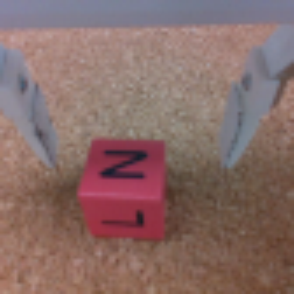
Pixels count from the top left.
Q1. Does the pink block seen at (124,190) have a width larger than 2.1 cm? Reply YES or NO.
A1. YES

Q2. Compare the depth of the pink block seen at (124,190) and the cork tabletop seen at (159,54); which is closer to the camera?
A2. the pink block

